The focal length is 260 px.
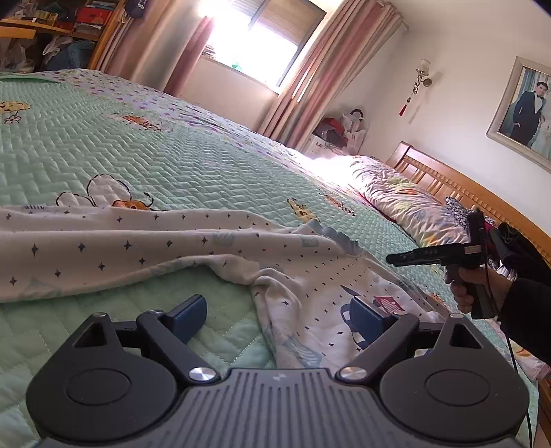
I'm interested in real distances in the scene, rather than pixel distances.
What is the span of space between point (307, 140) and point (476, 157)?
1500mm

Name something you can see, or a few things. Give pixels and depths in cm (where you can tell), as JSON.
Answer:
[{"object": "wooden headboard", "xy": [458, 186], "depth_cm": 133.7}, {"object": "green quilted bedspread", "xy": [172, 165], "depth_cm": 33.5}, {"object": "framed portrait", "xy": [523, 110]}, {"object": "white star-dotted shirt", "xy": [193, 248], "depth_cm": 17.7}]

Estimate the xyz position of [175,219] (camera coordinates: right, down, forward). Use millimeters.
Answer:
(-90, -17, 210)

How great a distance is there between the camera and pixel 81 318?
98 mm

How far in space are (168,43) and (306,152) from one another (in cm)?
158.0

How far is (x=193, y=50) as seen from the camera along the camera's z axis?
159.3 centimetres

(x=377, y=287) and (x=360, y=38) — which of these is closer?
(x=377, y=287)

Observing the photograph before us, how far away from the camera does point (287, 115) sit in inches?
86.42

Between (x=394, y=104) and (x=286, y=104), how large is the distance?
3.430 feet

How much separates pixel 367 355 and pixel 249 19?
3245 millimetres

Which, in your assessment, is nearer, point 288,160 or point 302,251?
point 302,251

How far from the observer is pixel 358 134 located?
2305 millimetres

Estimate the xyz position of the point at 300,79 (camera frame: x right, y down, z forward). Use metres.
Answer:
(0.195, -1.476, 2.063)

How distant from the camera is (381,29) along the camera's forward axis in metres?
1.862

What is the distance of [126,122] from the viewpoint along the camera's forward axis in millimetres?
404

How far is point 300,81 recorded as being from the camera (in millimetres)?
2074

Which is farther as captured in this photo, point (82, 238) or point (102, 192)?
point (102, 192)

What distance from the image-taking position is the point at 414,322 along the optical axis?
0.284 ft
